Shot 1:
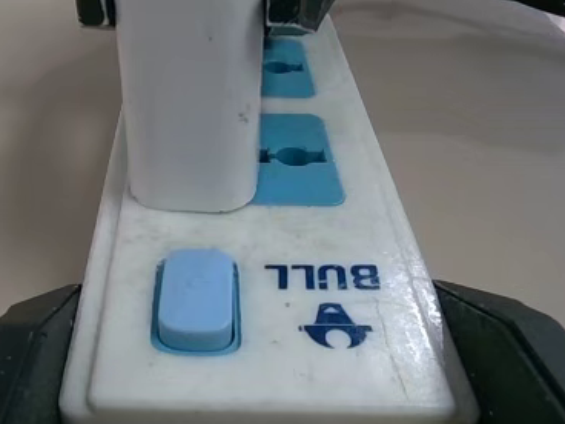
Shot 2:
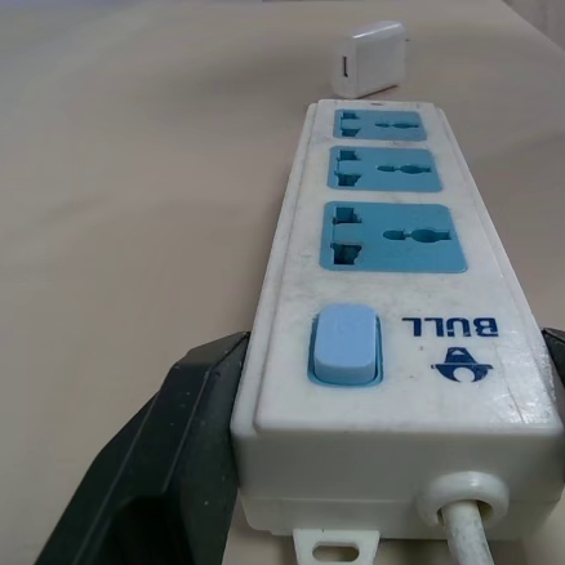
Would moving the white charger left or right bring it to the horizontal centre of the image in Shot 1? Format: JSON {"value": "right"}
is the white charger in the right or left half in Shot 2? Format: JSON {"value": "right"}
